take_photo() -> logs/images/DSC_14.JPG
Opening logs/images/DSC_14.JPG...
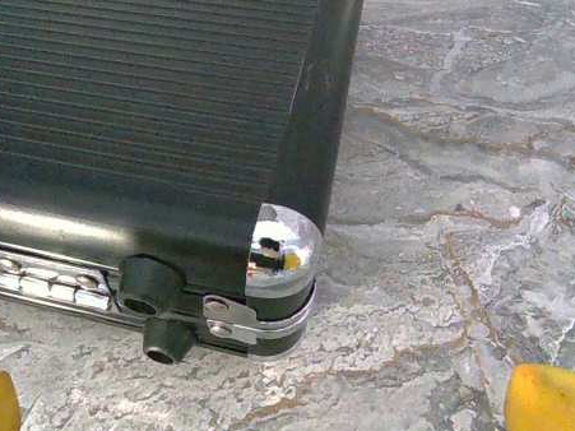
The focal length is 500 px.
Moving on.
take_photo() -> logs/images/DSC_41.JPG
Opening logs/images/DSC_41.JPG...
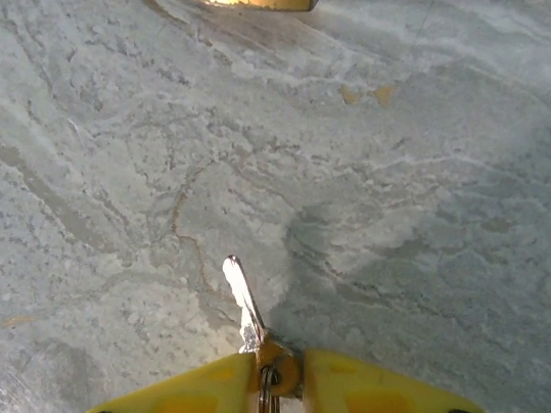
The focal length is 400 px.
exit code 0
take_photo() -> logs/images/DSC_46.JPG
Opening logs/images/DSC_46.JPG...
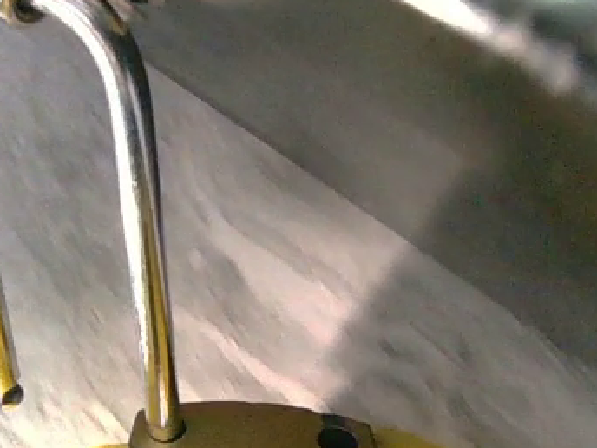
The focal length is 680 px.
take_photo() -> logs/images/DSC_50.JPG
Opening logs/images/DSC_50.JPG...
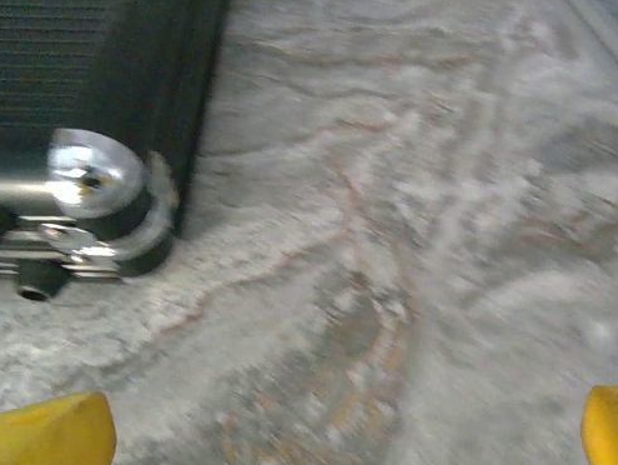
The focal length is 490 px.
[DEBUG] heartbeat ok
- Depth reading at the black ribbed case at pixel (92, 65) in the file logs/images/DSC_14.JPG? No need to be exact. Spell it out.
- Thirteen centimetres
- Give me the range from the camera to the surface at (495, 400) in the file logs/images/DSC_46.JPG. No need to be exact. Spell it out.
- Ten centimetres
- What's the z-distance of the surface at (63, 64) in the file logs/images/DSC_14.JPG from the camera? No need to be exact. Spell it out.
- Thirteen centimetres
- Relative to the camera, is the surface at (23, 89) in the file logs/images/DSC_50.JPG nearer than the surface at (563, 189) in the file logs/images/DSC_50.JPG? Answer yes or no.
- Yes
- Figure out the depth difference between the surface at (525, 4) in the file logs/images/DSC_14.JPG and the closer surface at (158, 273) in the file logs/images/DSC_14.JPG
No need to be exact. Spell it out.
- Eighteen centimetres
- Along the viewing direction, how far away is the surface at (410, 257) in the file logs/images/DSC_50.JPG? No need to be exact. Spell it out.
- Seventeen centimetres
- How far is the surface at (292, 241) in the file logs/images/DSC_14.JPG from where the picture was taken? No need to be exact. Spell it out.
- Eleven centimetres
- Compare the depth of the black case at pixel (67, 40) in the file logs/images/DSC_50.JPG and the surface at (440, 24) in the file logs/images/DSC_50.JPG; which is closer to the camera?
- The black case at pixel (67, 40) in the file logs/images/DSC_50.JPG
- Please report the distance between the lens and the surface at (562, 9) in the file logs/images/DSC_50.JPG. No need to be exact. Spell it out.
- Twenty-five centimetres
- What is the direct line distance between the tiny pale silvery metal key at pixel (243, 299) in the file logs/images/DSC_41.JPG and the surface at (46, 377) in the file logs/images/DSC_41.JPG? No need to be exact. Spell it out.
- Six centimetres
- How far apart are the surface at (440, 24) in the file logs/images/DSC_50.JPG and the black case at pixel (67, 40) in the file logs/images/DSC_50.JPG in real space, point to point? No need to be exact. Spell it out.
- Eighteen centimetres
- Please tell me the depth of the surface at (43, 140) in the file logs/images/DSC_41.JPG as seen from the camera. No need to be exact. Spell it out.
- Eleven centimetres
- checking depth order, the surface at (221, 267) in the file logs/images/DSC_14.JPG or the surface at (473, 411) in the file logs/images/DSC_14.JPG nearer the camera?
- The surface at (221, 267) in the file logs/images/DSC_14.JPG
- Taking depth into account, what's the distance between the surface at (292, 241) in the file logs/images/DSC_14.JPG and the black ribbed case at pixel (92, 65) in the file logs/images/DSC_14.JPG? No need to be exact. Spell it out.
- Eight centimetres
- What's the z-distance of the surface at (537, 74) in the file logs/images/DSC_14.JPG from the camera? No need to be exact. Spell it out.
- Twenty-five centimetres
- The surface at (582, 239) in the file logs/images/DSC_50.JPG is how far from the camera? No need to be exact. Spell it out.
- Eighteen centimetres
